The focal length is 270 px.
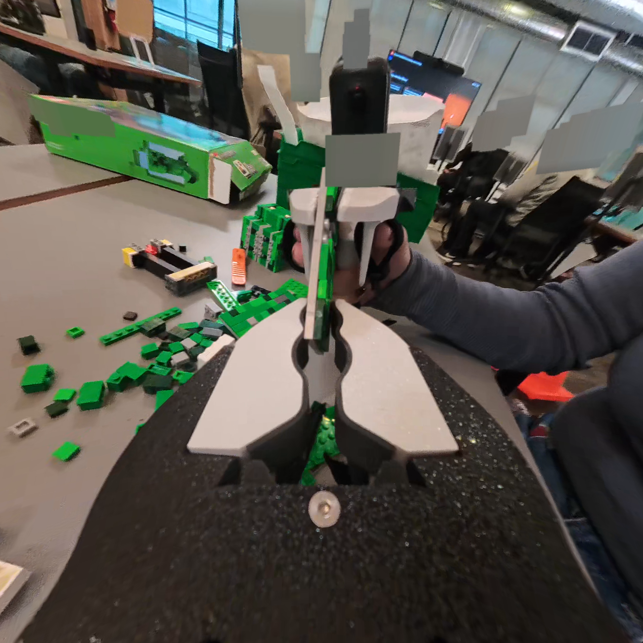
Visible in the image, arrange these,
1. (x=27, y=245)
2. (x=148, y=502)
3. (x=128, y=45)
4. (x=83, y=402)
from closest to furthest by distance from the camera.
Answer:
(x=148, y=502) → (x=83, y=402) → (x=27, y=245) → (x=128, y=45)

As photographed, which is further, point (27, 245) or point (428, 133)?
point (428, 133)

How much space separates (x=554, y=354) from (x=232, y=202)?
1.753ft

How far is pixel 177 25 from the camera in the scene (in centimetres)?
428.9

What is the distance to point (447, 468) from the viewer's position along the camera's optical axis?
60 mm

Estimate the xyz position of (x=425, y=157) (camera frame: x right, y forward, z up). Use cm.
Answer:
(15.9, 41.3, 25.1)

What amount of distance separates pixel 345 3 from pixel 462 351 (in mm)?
6976

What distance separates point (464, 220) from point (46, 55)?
3.251 m

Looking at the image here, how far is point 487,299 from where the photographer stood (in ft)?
0.946

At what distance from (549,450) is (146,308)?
1.631ft

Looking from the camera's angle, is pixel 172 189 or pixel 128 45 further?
pixel 128 45

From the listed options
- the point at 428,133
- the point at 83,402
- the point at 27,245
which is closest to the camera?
the point at 83,402

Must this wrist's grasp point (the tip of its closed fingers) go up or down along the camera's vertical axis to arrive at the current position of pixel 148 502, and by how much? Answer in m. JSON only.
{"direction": "down", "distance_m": 0.045}

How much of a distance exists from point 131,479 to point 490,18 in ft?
23.687

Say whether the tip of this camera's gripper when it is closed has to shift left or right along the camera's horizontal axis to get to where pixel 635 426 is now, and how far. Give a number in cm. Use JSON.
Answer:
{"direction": "right", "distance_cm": 28.3}

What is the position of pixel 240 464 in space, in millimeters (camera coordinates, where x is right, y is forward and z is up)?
(-19, 62, -33)

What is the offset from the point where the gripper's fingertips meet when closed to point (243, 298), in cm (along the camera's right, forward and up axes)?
(-8.3, 14.4, 1.5)

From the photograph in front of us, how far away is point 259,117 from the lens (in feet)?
5.845

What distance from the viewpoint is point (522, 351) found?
0.293m

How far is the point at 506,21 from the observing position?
13.967ft

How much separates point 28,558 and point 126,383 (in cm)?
9.2

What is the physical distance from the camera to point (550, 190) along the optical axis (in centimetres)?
208.4

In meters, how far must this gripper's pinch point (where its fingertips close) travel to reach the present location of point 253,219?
0.248

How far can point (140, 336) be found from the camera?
0.222 meters

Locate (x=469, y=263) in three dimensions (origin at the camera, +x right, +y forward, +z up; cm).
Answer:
(152.2, 278.3, 60.3)

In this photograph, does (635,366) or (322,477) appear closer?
(322,477)

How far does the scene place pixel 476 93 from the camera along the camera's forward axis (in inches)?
179.21
